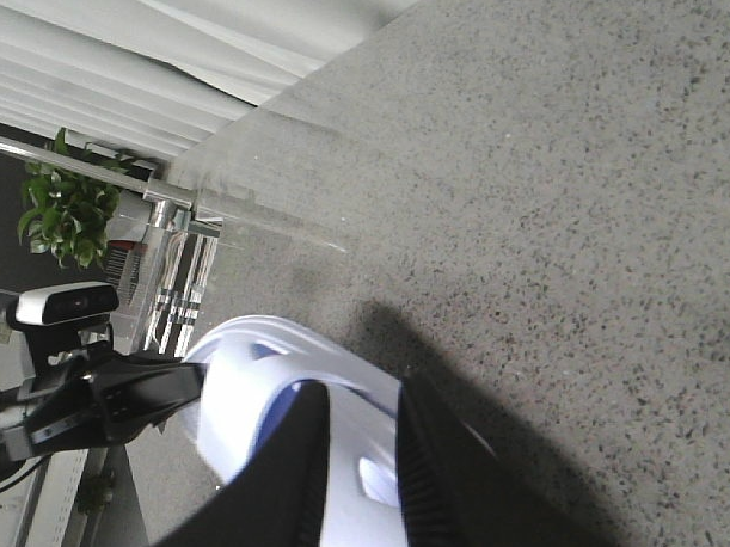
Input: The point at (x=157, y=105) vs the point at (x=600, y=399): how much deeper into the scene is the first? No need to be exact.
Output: 836 mm
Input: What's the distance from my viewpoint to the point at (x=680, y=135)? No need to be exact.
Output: 235 mm
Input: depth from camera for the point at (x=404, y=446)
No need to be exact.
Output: 102 mm
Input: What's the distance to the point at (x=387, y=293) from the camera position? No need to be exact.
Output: 404 mm
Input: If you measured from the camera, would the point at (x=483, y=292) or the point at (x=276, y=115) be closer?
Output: the point at (x=483, y=292)
